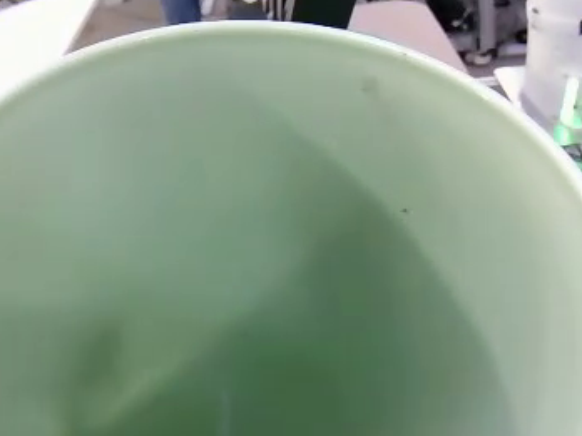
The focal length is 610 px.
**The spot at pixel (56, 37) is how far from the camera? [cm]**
122

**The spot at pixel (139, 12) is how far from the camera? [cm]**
339

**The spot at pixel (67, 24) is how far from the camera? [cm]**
127

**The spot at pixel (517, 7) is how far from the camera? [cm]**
281

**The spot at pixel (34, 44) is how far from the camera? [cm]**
123

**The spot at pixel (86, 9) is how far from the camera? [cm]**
132

